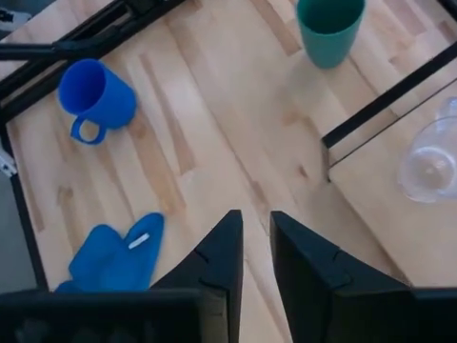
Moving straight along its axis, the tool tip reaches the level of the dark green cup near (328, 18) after 0.354 meters.
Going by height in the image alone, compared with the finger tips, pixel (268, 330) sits lower.
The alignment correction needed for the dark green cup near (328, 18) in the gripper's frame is 0.114 meters to the right and 0.100 meters up.
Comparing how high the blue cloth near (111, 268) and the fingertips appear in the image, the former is lower.
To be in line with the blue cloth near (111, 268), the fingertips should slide 0.192 meters to the left.
